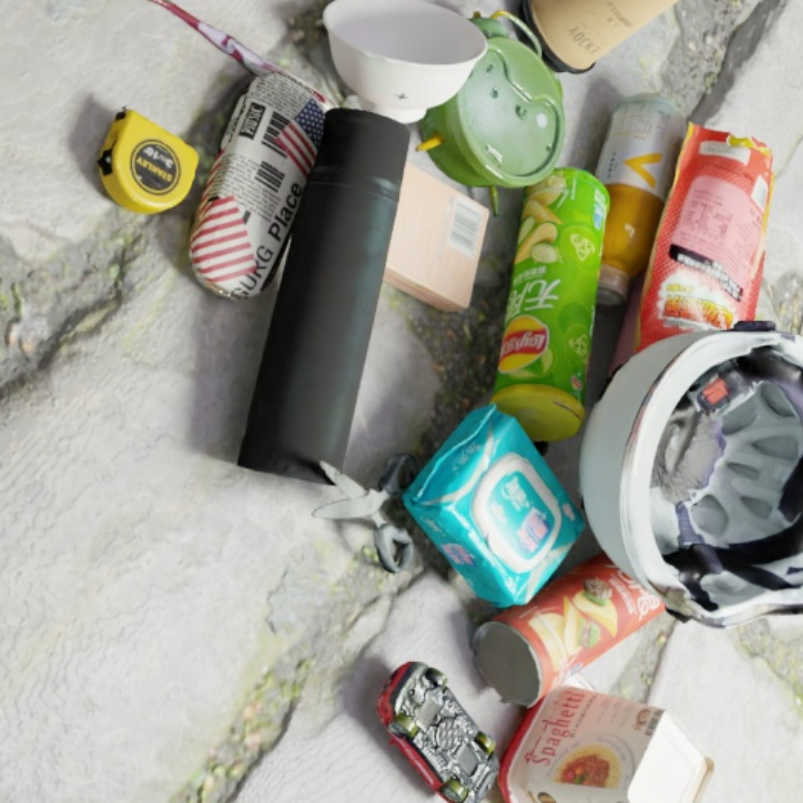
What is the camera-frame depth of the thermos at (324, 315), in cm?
93.8
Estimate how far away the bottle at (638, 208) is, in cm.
119.8
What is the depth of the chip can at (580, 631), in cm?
110.3
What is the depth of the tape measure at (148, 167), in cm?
88.6
